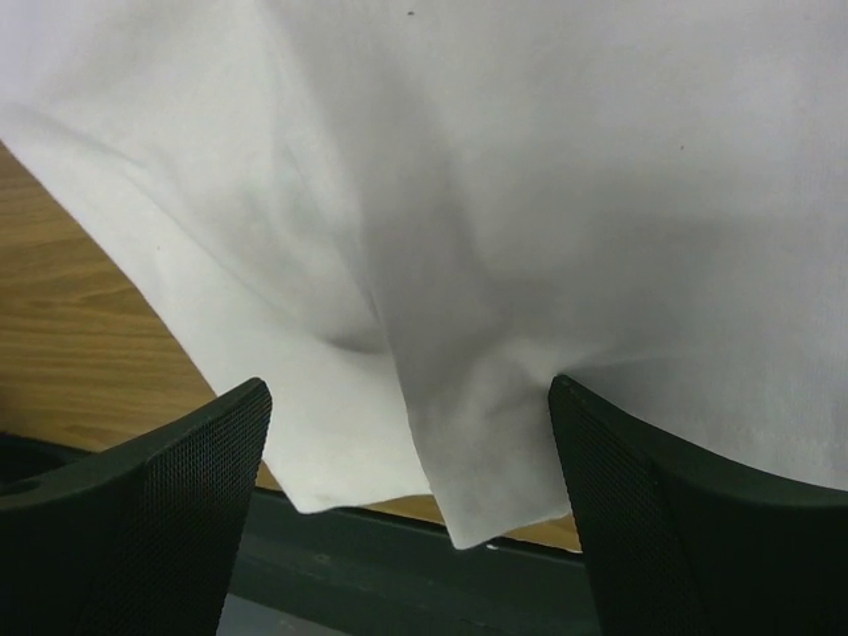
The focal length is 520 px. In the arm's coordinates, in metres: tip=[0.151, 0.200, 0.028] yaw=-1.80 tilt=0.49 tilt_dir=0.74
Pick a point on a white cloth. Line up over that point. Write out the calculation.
White cloth: pixel (390, 208)
Spot straight below the gripper: (424, 362)
Gap right in the picture ≈ -0.010 m
Gap up in the picture ≈ 0.048 m
Picture right, in the arm's axes = (cos(yaw), sin(yaw)) = (cos(-1.80), sin(-1.80)) = (-0.227, -0.974)
Picture up, in the arm's axes = (-sin(yaw), cos(yaw)) = (0.974, -0.227)
Move = gap right × picture right + gap up × picture up = -0.010 × (-0.227, -0.974) + 0.048 × (0.974, -0.227) = (0.049, -0.001) m
Goal = tip + move = (0.151, 0.200) + (0.049, -0.001) = (0.200, 0.199) m
Length of the move = √(0.049² + (-0.001)²) = 0.049 m
Lined up before the move (within 0.02 m)? 0.049 ≥ 0.02, so no
